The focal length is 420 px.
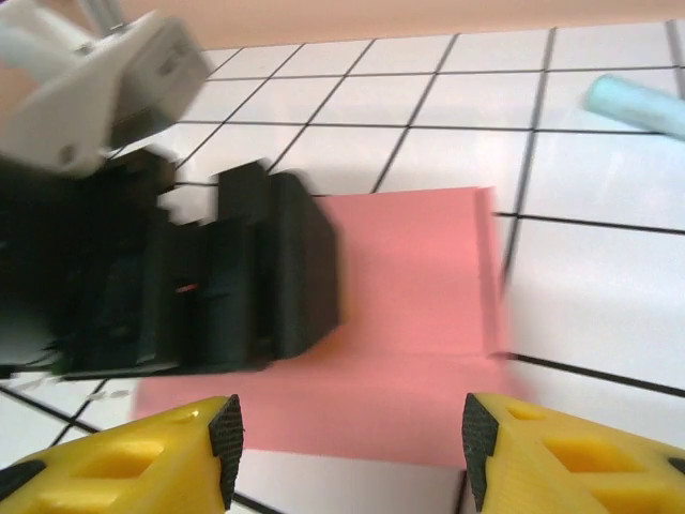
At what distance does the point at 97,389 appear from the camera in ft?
0.780

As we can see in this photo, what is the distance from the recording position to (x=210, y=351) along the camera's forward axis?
0.111m

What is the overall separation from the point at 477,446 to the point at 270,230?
3.20 inches

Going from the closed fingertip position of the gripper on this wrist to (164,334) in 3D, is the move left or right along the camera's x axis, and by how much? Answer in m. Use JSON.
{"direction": "left", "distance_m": 0.045}

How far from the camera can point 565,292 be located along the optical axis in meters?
0.220

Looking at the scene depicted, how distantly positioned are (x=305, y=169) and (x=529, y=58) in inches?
9.76

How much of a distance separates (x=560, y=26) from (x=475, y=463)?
497mm

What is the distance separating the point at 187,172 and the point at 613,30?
43.0cm

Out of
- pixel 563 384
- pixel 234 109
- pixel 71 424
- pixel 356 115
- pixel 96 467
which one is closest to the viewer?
pixel 96 467

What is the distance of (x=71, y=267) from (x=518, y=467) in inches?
4.38

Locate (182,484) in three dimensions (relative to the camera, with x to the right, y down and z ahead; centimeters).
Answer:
(-2.4, 3.4, 6.3)

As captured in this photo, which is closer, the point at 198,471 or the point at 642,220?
the point at 198,471

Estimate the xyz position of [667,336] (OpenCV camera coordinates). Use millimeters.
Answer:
(150, 35, 193)

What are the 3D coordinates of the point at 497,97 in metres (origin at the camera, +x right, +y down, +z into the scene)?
(0.135, -0.142, 0.366)

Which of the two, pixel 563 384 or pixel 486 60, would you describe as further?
pixel 486 60

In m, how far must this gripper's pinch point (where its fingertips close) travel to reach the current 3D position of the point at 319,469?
0.108

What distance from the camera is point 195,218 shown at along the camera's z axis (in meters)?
0.333

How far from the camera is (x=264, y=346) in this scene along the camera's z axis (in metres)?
0.118

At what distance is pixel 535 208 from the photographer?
0.873 ft

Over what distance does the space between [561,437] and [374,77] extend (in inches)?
17.16

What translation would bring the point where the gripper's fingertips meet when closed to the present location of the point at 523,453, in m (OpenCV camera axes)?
(0.026, -0.005, -0.028)

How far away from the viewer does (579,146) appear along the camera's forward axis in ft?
0.982

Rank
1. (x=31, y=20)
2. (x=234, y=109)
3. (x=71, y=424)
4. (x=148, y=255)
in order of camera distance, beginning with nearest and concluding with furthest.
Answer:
(x=148, y=255)
(x=31, y=20)
(x=71, y=424)
(x=234, y=109)

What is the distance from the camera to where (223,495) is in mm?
82

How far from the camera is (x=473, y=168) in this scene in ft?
1.004

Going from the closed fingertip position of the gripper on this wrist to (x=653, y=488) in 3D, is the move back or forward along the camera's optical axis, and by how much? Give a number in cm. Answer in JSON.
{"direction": "back", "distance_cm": 3.7}

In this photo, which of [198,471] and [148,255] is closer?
[198,471]
